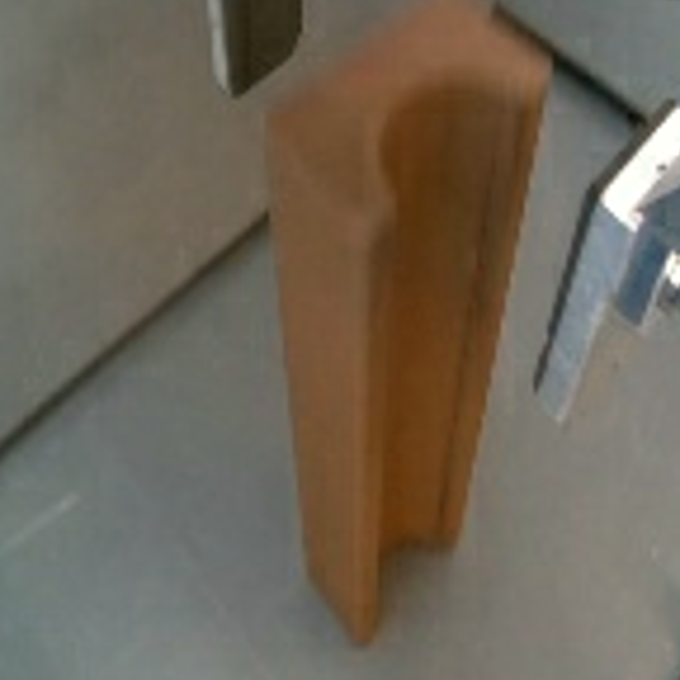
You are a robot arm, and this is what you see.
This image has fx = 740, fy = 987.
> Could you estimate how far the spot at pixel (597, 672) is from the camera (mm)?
234
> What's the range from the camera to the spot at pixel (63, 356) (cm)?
27.8
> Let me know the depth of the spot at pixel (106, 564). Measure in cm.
25.4
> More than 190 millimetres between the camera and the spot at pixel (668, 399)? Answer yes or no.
Yes.
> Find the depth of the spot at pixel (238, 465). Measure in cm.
27.1
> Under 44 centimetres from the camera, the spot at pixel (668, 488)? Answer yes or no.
Yes.
